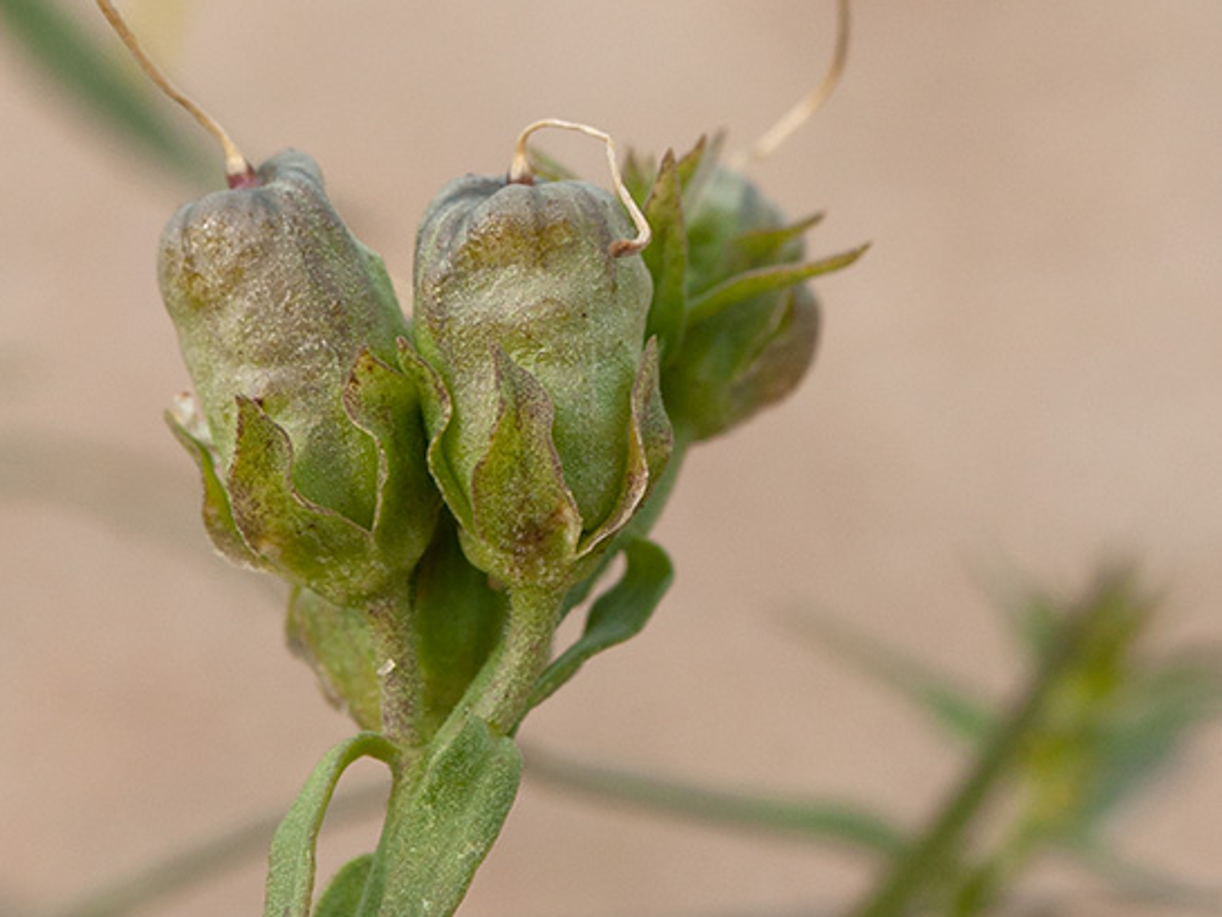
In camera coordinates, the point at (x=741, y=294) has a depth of 8.5cm.
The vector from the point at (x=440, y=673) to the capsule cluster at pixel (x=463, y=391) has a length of 0.7cm.
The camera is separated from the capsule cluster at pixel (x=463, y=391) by 7.8cm.
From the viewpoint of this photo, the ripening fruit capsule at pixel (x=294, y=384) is 7.9cm away.
